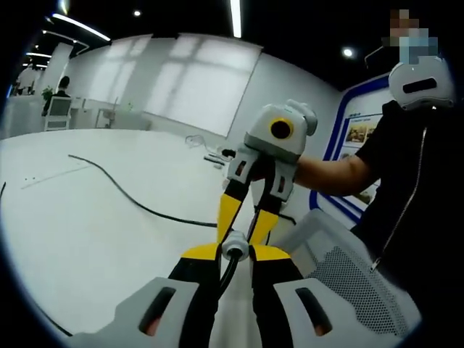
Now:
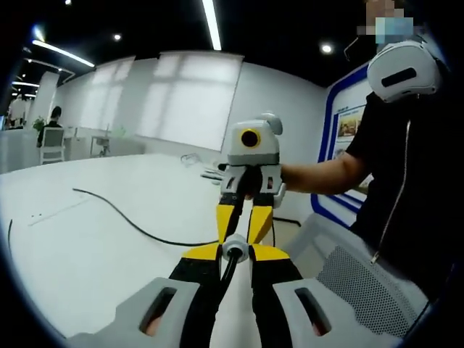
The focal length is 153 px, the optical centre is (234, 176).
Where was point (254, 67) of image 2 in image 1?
[271, 59]
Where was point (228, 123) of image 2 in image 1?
[237, 111]
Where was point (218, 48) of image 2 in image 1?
[238, 35]
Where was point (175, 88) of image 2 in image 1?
[189, 70]
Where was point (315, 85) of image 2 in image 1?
[331, 87]
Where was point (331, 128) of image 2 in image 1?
[340, 132]
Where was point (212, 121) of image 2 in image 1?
[222, 107]
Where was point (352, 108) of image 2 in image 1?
[364, 115]
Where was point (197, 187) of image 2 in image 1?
[198, 168]
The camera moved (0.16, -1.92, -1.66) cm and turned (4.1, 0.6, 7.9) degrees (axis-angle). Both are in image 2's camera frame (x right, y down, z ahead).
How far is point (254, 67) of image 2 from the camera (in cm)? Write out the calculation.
In image 1: (271, 59)
Lens distortion: too large to triangulate
Estimated depth ≈ 223.7 cm
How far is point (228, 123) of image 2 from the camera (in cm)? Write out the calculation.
In image 1: (237, 111)
Lens distortion: small
Corrected for the turn = (237, 111) rotated by (-4.1, -0.6, -7.9) degrees = (227, 124)
Parallax in x = 227 - 228 = -1 px, too small to triangulate
Estimated depth ≈ 247.3 cm
